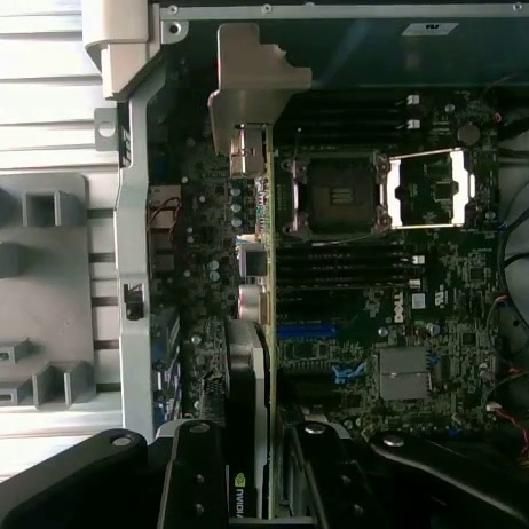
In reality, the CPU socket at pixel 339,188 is 81 mm wide.
